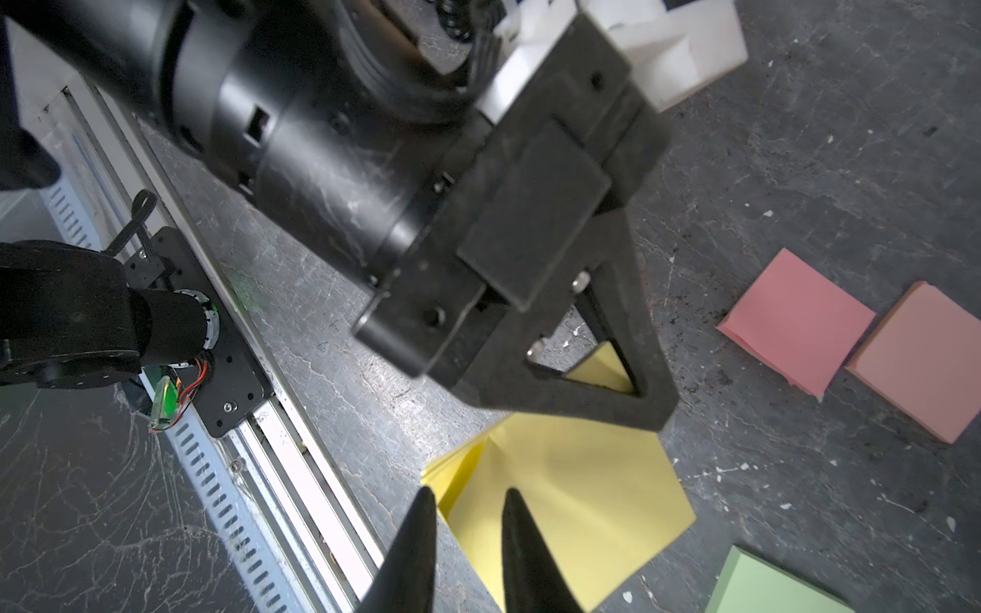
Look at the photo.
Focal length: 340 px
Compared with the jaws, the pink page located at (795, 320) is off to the right.
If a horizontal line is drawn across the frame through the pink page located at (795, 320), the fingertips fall below it.
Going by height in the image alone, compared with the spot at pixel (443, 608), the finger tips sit higher.
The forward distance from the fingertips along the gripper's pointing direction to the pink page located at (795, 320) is 7in.
